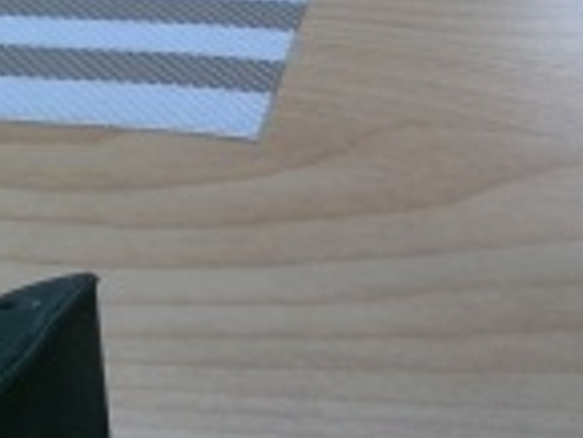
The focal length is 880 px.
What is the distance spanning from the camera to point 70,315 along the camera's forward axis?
0.293ft

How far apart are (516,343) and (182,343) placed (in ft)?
0.20

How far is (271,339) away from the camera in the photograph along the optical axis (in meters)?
0.16

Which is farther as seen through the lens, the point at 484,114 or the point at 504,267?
the point at 484,114

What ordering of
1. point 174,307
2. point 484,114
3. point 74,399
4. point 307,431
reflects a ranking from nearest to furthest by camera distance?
point 74,399, point 307,431, point 174,307, point 484,114

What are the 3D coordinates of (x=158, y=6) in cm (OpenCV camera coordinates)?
(-3.3, -5.5, 23.2)

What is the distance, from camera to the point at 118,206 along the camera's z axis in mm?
190

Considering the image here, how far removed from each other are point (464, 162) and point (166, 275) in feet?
0.22

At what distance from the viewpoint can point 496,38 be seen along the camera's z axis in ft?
0.68

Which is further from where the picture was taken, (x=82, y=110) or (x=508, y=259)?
(x=82, y=110)

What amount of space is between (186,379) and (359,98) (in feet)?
0.26

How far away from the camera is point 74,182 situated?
7.72 inches

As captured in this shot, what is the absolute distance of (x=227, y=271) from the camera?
0.575ft

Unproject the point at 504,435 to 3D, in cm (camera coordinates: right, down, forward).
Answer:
(3.6, 3.7, 14.5)

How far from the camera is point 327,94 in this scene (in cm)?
20.4

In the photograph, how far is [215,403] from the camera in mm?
156

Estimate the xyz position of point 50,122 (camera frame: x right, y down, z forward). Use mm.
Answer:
(-55, -22, 210)

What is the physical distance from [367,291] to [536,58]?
7.5cm

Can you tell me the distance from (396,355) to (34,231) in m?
0.08

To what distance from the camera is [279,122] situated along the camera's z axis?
200 millimetres

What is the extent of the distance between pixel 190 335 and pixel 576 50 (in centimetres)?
11.2

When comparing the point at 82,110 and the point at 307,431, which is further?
the point at 82,110

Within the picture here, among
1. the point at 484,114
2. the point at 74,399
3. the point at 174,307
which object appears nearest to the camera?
the point at 74,399
